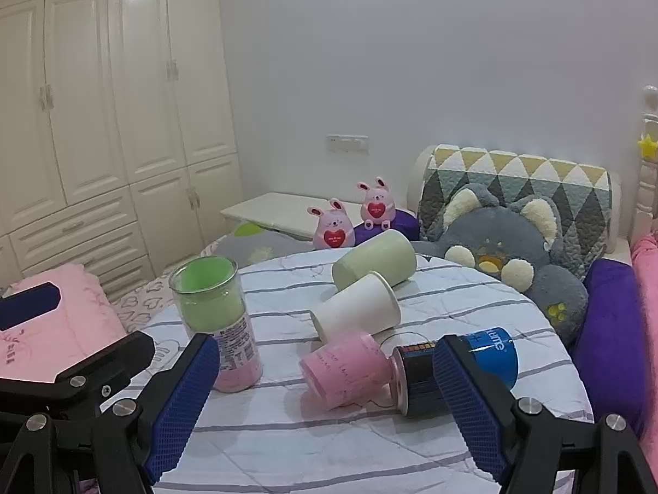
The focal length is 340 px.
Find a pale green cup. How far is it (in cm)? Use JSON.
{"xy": [375, 260], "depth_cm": 46.0}
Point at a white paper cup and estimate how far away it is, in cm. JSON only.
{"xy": [358, 307], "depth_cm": 37.0}
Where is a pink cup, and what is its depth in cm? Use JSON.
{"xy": [347, 370], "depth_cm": 28.6}
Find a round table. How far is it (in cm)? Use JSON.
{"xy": [331, 479], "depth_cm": 22.9}
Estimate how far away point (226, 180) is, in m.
2.210
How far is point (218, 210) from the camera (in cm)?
222.0
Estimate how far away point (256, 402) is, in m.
0.317
